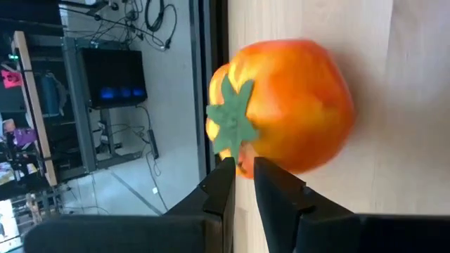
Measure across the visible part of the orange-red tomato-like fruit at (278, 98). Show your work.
True size: about 6.6 cm
Endpoints: (257, 43), (307, 170)
Size in pixels = sqrt((307 - 257)^2 + (170 - 43)^2) = 136 px
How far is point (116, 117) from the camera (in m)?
2.50
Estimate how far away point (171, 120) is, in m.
1.90
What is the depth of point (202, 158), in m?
0.21
